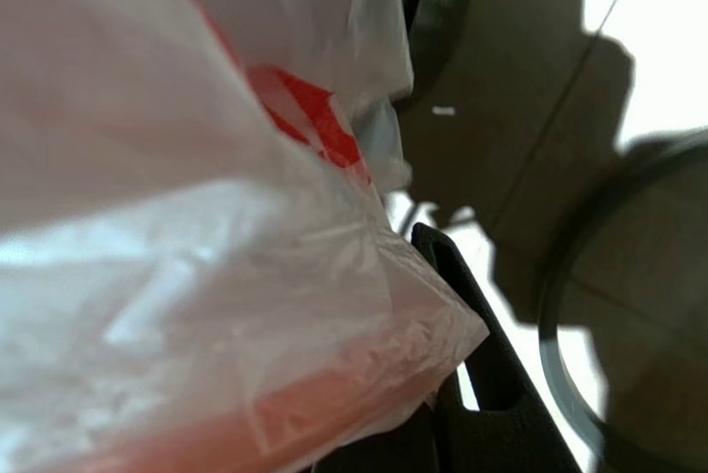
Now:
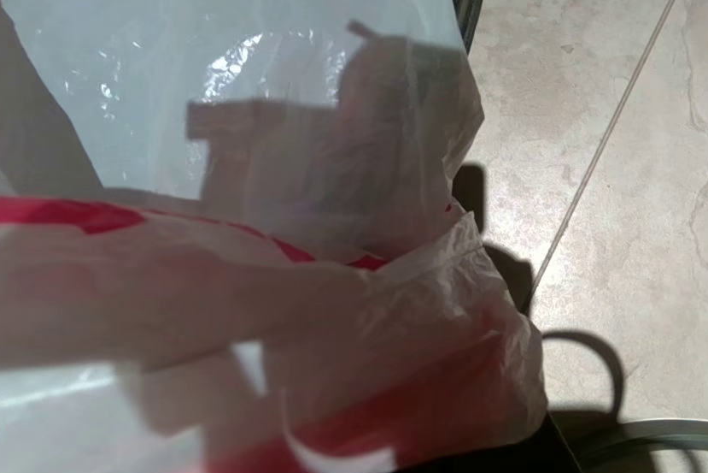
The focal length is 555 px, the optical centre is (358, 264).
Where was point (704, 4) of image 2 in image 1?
out of view
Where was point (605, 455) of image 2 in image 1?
[700, 166]
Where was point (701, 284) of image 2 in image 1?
out of view
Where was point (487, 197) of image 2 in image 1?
out of view
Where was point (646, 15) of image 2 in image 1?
out of view
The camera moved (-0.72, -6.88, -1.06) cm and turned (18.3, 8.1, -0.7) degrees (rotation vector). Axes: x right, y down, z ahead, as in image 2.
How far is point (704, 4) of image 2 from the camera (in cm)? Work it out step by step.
In image 1: out of view, so can't triangulate
Depth ≈ 32.6 cm
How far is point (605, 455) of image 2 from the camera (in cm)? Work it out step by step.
In image 1: (700, 166)
Lens distortion: small
With the camera's turn undone = (700, 166) rotated by (-18.3, -8.1, 0.7) degrees = (599, 349)
Shift in y = 349 − 455 = -106 px
Pixels from centre = 349 − 264 = 85 px
Depth = (focal length × move down − pixels from centre × move ahead) / shift = (555 × (-6.88) − 85 × (-1.06)) / (-106) = (-3818.4 − (-90.1)) / (-106) = -3728.3 / (-106) = 35.2 cm
